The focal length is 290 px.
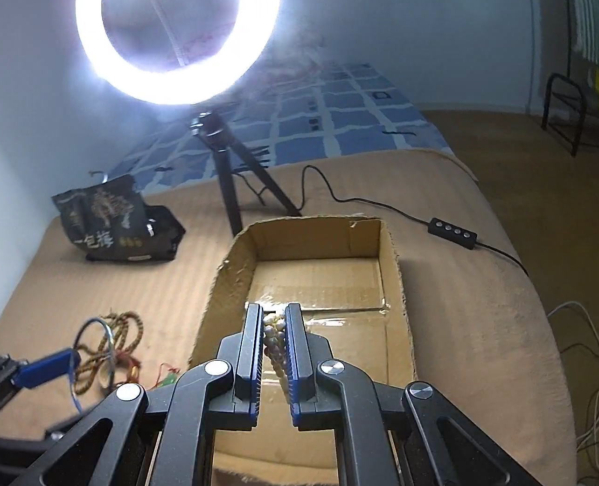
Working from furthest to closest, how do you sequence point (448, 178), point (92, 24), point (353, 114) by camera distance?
1. point (353, 114)
2. point (448, 178)
3. point (92, 24)

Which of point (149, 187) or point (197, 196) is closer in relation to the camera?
point (197, 196)

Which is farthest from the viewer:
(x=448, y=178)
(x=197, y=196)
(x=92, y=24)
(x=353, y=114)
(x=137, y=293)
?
(x=353, y=114)

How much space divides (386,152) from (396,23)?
1.171m

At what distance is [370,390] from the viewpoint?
0.227 ft

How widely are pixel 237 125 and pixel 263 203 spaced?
0.470 meters

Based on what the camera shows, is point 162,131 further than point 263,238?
Yes

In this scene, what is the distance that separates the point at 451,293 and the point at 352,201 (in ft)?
0.692

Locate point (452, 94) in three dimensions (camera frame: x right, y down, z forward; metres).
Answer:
(0.922, -0.855, 1.351)

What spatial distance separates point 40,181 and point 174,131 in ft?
1.701

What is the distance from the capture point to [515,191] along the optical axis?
0.860m

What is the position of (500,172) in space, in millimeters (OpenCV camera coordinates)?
(838, -283, 950)

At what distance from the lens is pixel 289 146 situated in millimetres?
634

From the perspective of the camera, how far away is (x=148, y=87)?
10.64 inches

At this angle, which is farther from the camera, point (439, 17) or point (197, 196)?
point (439, 17)

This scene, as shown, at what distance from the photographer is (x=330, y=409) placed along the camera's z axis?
68mm

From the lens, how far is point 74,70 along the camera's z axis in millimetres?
588

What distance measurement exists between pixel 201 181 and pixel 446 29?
1.526 meters

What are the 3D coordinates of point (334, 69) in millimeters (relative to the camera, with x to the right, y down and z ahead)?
(184, -832, 1196)

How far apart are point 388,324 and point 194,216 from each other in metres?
0.370

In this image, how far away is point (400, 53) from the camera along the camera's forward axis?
1.229 m

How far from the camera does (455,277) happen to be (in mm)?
302

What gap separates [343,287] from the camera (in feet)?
1.046
